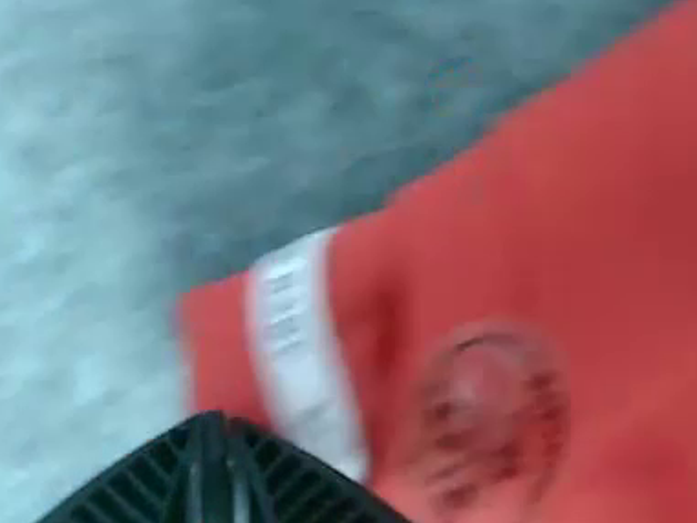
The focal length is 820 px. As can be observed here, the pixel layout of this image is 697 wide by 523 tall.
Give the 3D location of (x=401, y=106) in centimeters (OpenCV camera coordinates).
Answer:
(0.8, -2.4, 13.0)

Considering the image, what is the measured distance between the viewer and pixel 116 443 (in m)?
0.144

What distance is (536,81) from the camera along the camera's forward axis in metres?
0.129

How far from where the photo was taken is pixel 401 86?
0.425ft

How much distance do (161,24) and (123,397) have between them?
0.063m

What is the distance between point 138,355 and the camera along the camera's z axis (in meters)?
0.140

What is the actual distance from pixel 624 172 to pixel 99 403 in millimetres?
93

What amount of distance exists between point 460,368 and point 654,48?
52mm

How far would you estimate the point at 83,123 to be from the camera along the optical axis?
13.2 centimetres

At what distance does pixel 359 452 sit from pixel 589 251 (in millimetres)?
44

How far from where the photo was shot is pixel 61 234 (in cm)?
13.6

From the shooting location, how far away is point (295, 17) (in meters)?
0.128

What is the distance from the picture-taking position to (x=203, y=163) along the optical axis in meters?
0.133

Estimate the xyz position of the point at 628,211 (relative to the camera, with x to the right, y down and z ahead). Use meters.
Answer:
(0.040, -0.007, 0.122)

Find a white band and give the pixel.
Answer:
(295,346)

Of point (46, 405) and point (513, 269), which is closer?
point (513, 269)
